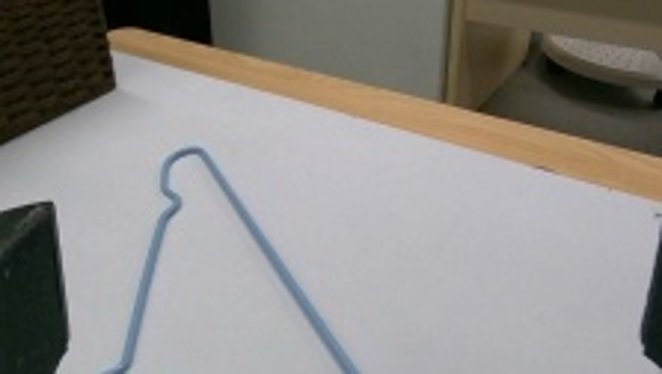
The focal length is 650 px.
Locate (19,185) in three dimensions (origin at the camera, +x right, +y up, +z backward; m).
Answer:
(-0.226, 0.001, -0.454)

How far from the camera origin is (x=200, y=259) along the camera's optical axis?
0.38m

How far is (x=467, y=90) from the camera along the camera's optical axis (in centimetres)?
169.1

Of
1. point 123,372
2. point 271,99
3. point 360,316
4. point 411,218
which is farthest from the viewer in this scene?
point 271,99

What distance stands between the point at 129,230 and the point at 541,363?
0.25 meters

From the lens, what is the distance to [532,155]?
1.628ft

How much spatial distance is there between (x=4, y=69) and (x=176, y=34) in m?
1.16

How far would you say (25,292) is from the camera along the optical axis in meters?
0.08

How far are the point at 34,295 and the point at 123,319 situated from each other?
27.7cm

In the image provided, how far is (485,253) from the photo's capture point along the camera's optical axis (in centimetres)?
38.0

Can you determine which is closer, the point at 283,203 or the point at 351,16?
the point at 283,203

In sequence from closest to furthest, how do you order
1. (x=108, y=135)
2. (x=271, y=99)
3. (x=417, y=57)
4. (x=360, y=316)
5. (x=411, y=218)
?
(x=360, y=316) → (x=411, y=218) → (x=108, y=135) → (x=271, y=99) → (x=417, y=57)

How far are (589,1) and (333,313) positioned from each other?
4.060 ft

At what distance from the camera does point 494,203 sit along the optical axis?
421 millimetres

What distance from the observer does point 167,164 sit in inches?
18.56

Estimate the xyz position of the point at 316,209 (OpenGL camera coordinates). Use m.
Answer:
(-0.010, -0.014, -0.420)

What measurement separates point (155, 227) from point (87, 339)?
0.310ft

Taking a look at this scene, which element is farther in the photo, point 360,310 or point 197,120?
point 197,120

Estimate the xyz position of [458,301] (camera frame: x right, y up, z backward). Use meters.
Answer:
(0.067, -0.061, -0.347)

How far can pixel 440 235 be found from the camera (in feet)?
1.29

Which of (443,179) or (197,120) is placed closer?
(443,179)

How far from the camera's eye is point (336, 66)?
1.74m

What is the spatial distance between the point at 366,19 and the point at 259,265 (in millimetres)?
1340
